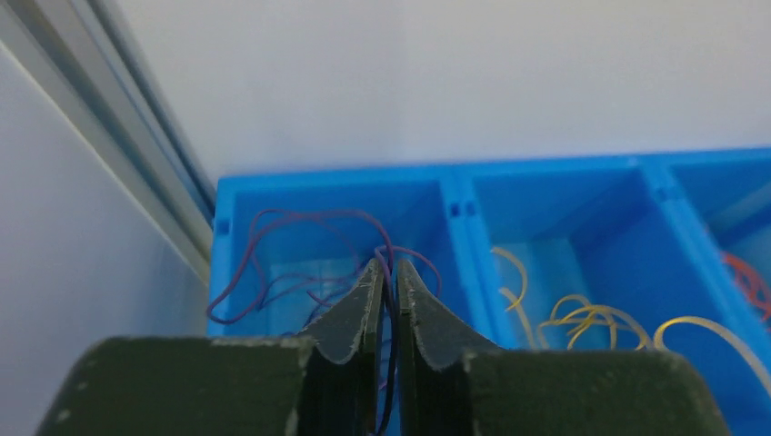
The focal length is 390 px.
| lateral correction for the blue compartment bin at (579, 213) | right |
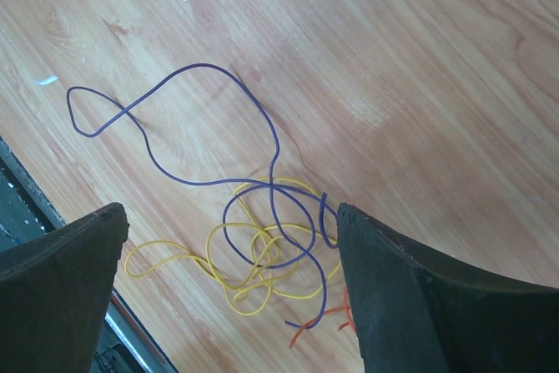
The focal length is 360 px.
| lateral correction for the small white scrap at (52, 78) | left |
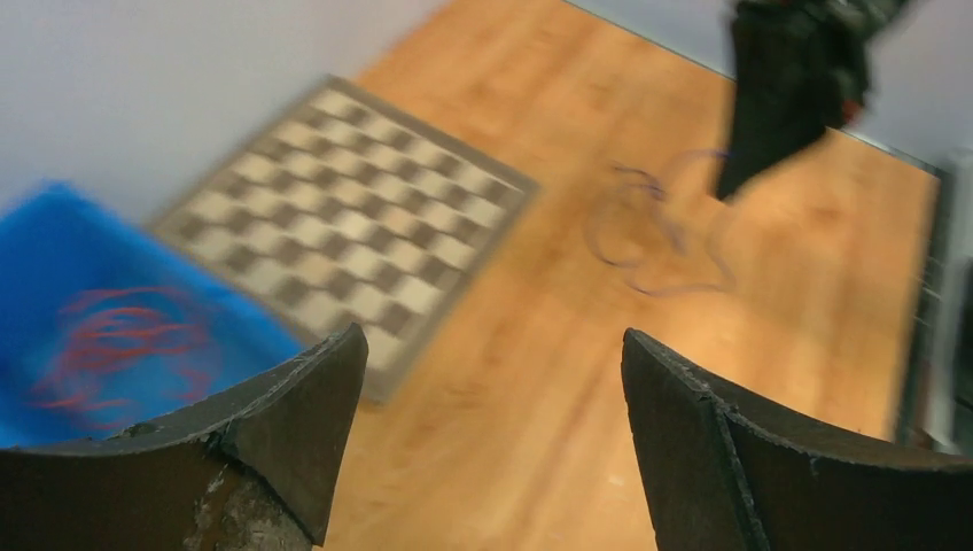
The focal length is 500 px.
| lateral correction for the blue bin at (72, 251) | left |
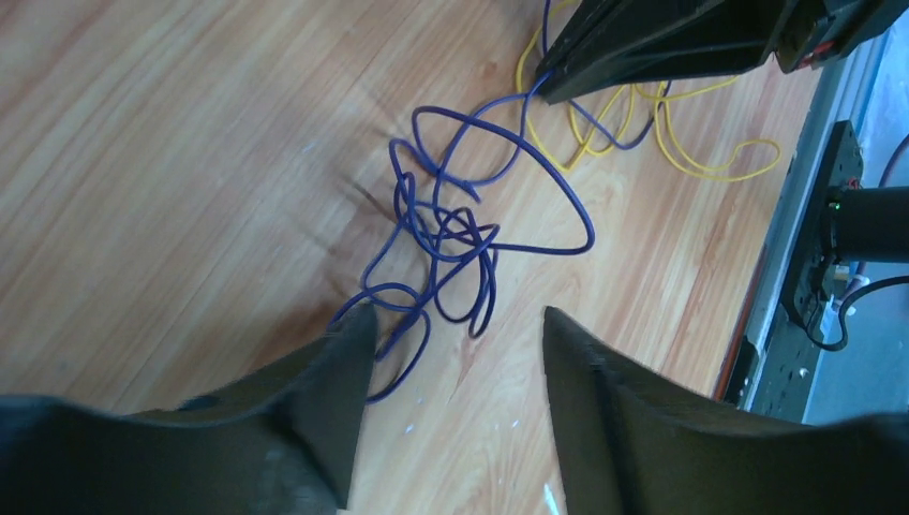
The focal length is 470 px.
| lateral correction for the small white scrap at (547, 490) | right |
